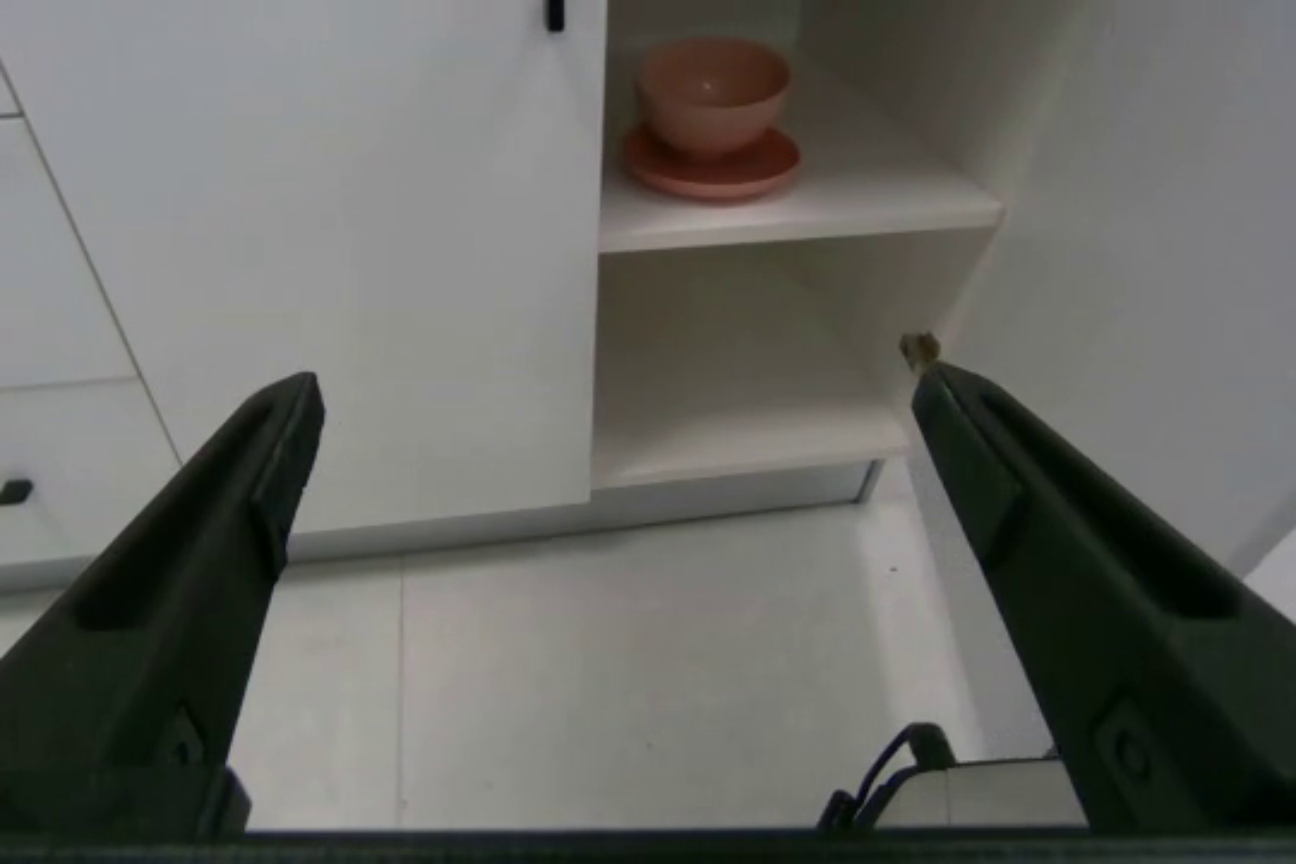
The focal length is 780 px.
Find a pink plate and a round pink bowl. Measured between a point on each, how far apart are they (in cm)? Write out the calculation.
Pink plate: pixel (745, 176), depth ≈ 70.6 cm
Round pink bowl: pixel (711, 82), depth ≈ 77.6 cm
Difference across the image ≈ 12.0 cm
Depth difference = 77.6 − 70.6 = 7.0 cm
Total distance = √(difference across the image² + depth difference²) = √(12.0² + 7.0²) = 13.9 cm
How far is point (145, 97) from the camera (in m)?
0.520
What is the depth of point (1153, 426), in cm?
60.1
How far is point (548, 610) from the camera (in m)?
0.855
